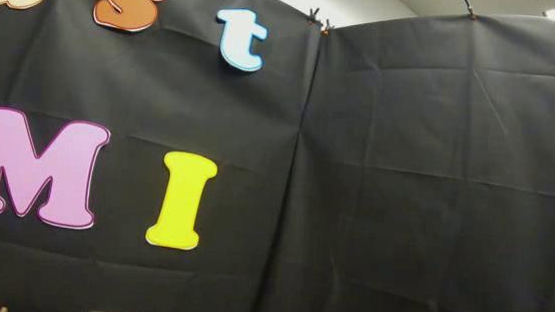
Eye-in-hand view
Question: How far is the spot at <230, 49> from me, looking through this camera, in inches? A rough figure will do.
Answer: about 45 inches

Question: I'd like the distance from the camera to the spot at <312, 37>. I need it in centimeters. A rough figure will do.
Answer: about 151 centimeters

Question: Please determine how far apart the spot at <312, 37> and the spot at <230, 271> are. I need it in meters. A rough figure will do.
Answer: about 1.26 meters

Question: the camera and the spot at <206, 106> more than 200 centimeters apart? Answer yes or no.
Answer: no

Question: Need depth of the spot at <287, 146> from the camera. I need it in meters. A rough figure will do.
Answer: about 1.24 meters

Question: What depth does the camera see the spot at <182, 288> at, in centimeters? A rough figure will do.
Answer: about 89 centimeters

